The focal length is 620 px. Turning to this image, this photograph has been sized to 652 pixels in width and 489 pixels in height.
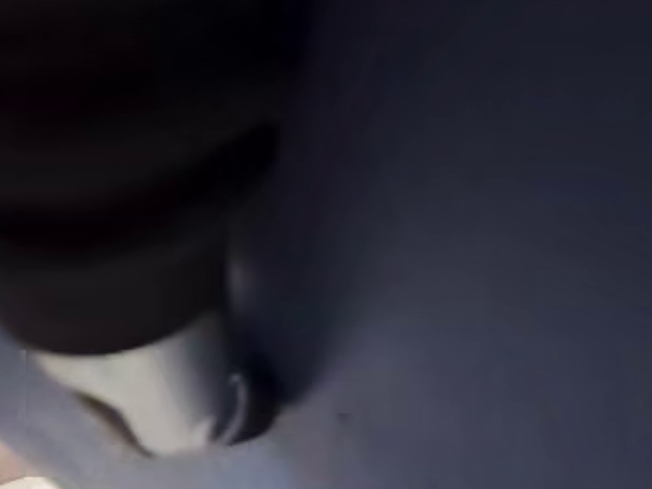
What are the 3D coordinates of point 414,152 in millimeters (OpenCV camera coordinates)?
(9, -9, 67)

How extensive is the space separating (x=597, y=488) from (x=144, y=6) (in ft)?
0.210

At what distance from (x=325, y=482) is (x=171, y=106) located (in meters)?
0.063

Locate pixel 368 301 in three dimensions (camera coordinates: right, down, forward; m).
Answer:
(0.005, 0.007, 0.078)

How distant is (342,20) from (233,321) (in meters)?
0.044

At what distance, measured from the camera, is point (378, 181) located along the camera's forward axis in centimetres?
7.1

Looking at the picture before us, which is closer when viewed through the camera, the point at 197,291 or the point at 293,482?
the point at 197,291

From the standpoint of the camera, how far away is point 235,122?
0.068m

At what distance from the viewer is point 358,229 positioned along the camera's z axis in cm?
7.5

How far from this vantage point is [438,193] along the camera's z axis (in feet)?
0.217

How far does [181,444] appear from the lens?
0.295 feet

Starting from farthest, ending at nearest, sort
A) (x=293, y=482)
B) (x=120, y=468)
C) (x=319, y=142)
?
(x=120, y=468) → (x=293, y=482) → (x=319, y=142)

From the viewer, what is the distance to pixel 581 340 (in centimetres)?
6.0

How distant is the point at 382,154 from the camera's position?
0.228 ft

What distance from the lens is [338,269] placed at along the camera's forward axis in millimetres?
79

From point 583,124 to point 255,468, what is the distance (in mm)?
83

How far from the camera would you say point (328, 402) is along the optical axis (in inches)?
3.51

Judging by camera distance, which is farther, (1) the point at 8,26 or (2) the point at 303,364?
(2) the point at 303,364

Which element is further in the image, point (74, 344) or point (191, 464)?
point (191, 464)

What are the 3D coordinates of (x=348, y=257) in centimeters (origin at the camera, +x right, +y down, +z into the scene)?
(0.3, 0.2, 7.7)

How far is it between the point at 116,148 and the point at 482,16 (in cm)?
3.6

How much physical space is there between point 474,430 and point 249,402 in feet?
0.117

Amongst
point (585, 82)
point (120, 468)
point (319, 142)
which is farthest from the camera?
point (120, 468)
